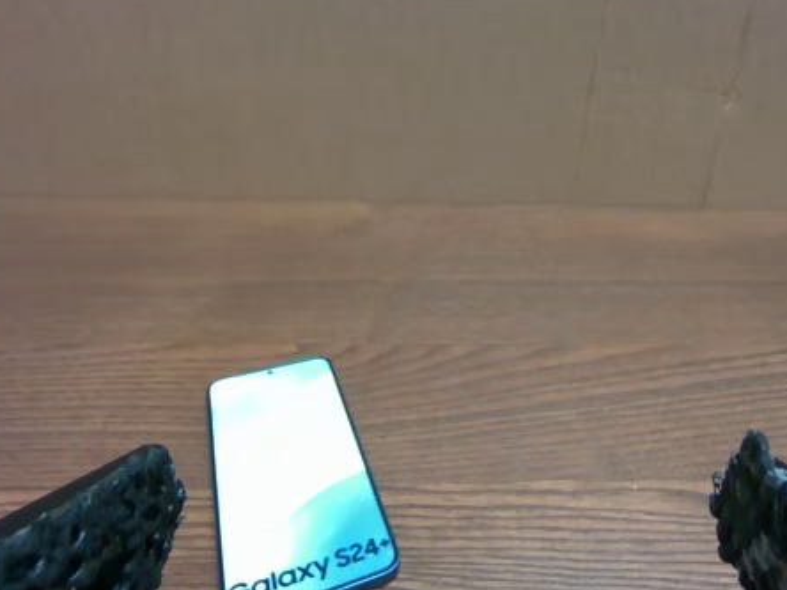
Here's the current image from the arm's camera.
Seen from the wrist camera, the phone at column 307, row 541 is offset from the fingertips by 0.068 m to the left.
The approach-axis offset between the TCP and the phone at column 307, row 541 is 0.108 m.
